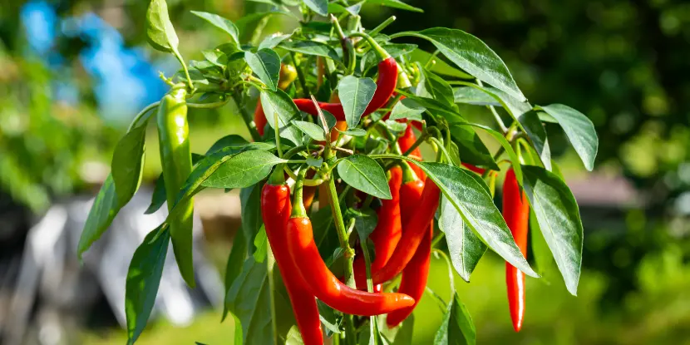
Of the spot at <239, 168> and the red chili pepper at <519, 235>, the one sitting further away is the red chili pepper at <519, 235>.
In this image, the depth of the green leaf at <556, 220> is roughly sixty-six centimetres.
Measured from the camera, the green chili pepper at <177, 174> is sixty-three centimetres away.
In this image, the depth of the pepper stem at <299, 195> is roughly fifty-nine centimetres.
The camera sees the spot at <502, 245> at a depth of fifty-eight centimetres.
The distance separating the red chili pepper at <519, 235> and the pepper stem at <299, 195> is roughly seventeen centimetres.
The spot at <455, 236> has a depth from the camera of sixty-one centimetres.
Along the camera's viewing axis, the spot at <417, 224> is sixty-three centimetres out.
